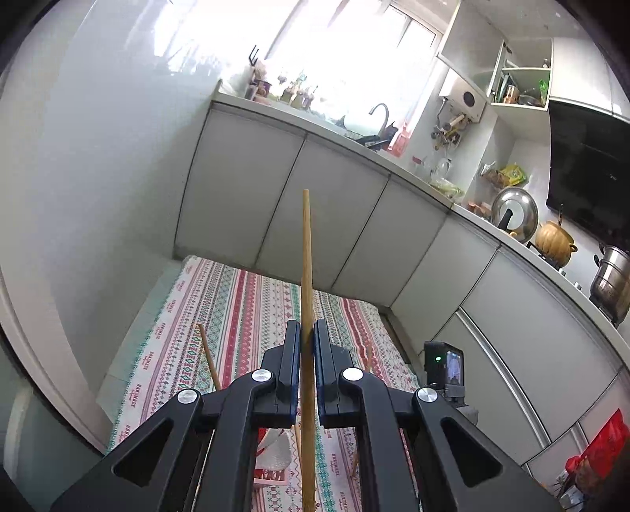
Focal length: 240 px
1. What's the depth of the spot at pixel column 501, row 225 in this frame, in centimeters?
102.0 centimeters.
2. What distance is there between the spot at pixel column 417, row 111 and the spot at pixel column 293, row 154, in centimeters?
116.6 centimeters.
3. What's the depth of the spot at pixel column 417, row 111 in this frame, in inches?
52.9 inches.
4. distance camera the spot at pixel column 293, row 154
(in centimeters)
88.8 centimeters.
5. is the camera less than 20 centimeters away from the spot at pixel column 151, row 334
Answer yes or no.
No.
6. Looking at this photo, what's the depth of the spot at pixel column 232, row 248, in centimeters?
106.2 centimeters.
